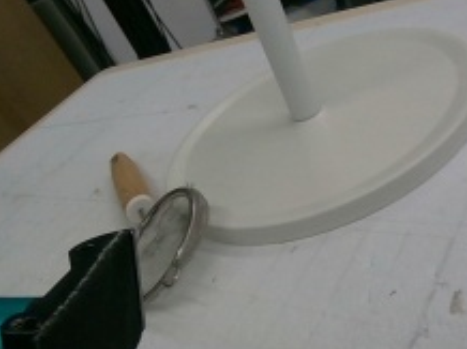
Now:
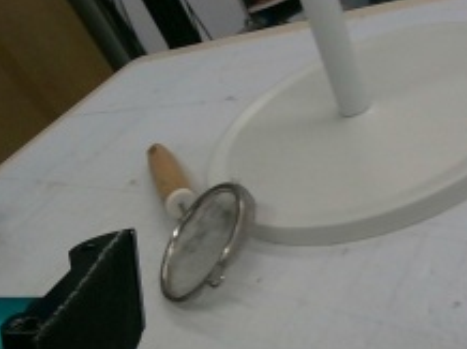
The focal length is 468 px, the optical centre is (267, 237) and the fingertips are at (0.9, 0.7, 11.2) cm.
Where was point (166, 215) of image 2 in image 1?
[127, 221]
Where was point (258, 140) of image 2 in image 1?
[215, 146]
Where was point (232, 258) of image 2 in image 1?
[186, 258]
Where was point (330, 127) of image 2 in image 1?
[283, 131]
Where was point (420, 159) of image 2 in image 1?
[363, 159]
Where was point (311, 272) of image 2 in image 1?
[262, 270]
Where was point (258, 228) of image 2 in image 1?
[211, 229]
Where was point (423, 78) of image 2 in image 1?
[368, 82]
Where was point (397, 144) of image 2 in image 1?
[343, 146]
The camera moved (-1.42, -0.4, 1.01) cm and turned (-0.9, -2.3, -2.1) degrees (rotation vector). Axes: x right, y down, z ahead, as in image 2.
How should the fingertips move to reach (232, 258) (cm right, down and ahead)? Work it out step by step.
Match in image 1: (186, 258)
Lens distortion: small
With the camera's turn undone = (186, 258) rotated by (0.9, 2.3, 2.1) degrees = (205, 248)
Shift in x = 205 - 232 = -27 px
Pixels from centre = 205 - 267 = -62 px
Depth = (focal length · move right - pixels from centre · move ahead) / shift = (468 · (-1.42) - (-62) · 1.01) / (-27) = (-664.56 - (-62.62)) / (-27) = -601.94 / (-27) = 22.3 cm
Right of the camera = (x - centre x) · depth / focal length = (232 - 267) · 22.3 / 468 = -1.7 cm
Down from the camera = (y - centre y) · depth / focal length = (258 - 237) · 22.3 / 468 = 1.0 cm
Offset = (right, down, depth) - fingertips = (-1.7, 1.0, 22.3) - (0.9, 0.7, 11.2) = (-2.6, 0.3, 11.1) cm
Would closing now pinch that exact spot? no
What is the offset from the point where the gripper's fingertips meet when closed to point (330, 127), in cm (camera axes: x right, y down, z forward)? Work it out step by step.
Match in image 1: (283, 131)
Lens distortion: small
With the camera's turn undone = (283, 131) rotated by (0.9, 2.3, 2.1) degrees = (306, 124)
Shift in x = 306 - 330 = -24 px
Pixels from centre = 306 - 267 = 39 px
Depth = (focal length · move right - pixels from centre · move ahead) / shift = (468 · (-1.42) - 39 · 1.01) / (-24) = (-664.56 - 39.39) / (-24) = -703.95 / (-24) = 29.3 cm
Right of the camera = (x - centre x) · depth / focal length = (330 - 267) · 29.3 / 468 = 3.9 cm
Down from the camera = (y - centre y) · depth / focal length = (127 - 237) · 29.3 / 468 = -6.9 cm
Offset = (right, down, depth) - fingertips = (3.9, -6.9, 29.3) - (0.9, 0.7, 11.2) = (3.0, -7.6, 18.1) cm
Would closing now pinch that exact spot? no
